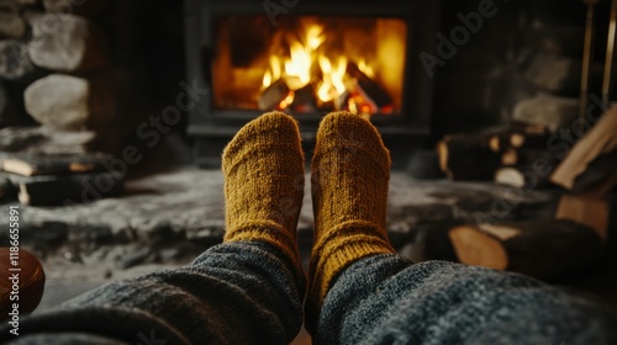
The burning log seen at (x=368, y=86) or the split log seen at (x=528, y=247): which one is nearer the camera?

split log

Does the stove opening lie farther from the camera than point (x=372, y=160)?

Yes

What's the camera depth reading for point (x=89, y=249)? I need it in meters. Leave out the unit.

1.46

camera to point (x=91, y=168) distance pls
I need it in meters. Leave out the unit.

1.56

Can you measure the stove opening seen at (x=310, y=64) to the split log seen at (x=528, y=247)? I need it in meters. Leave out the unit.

0.66

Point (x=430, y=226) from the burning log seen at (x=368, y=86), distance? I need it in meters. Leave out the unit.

0.41

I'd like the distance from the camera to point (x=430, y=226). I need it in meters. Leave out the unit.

1.49

